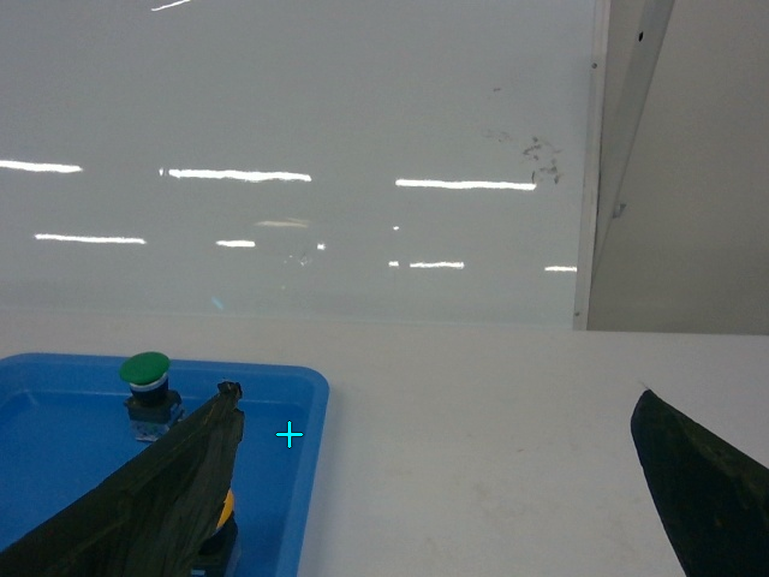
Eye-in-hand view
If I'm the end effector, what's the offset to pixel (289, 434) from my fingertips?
107 millimetres left, 258 millimetres down and 241 millimetres forward
